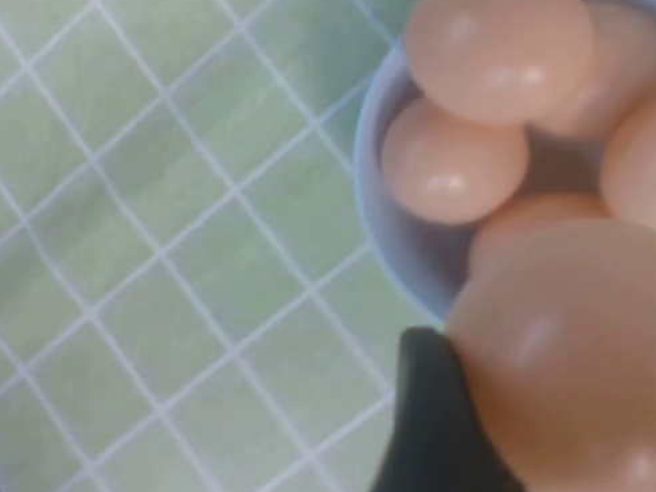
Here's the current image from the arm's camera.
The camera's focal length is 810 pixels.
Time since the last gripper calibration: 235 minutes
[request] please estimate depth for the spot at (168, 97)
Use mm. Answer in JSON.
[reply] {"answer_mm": 320}
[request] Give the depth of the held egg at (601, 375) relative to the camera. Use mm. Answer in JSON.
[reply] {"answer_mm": 103}
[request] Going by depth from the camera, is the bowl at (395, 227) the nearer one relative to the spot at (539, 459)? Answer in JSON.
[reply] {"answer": false}
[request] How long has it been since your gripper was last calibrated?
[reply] 235 minutes
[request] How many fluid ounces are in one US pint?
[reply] 16 fluid ounces
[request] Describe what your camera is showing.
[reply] A brown egg is close to the camera beside a dark gripper finger, with more brown eggs in a pale bowl on a green and white checked surface.
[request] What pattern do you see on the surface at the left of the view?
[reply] It has a grid of white lines over pale green.
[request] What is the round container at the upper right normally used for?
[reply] Holding or serving food
